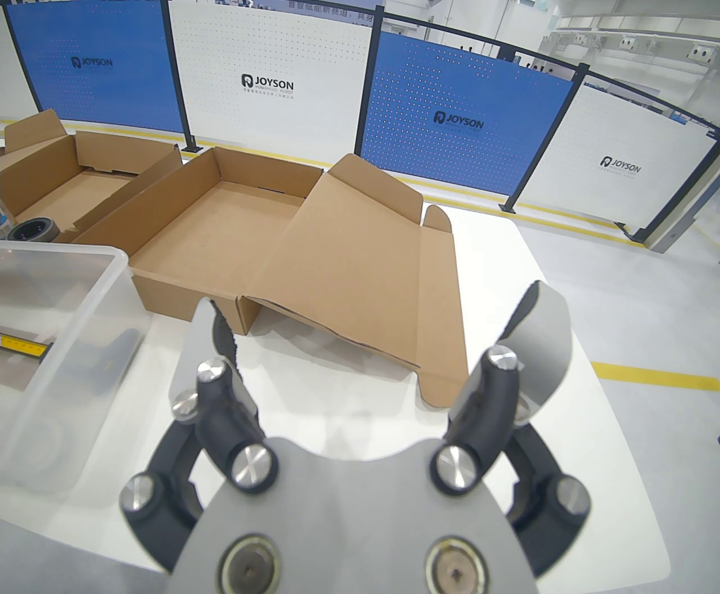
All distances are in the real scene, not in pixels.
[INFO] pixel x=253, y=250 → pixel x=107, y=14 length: 114.2 in
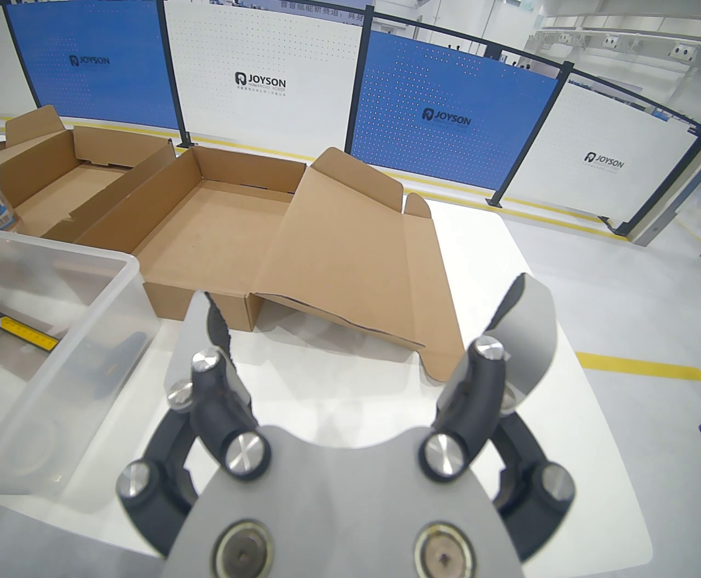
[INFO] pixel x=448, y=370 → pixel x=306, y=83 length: 94.4 in
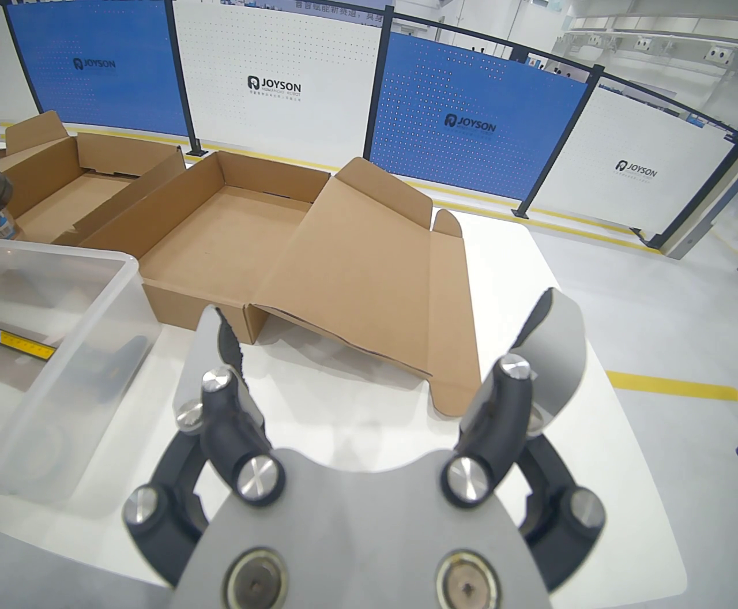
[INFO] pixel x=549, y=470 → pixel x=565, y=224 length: 115.6 in
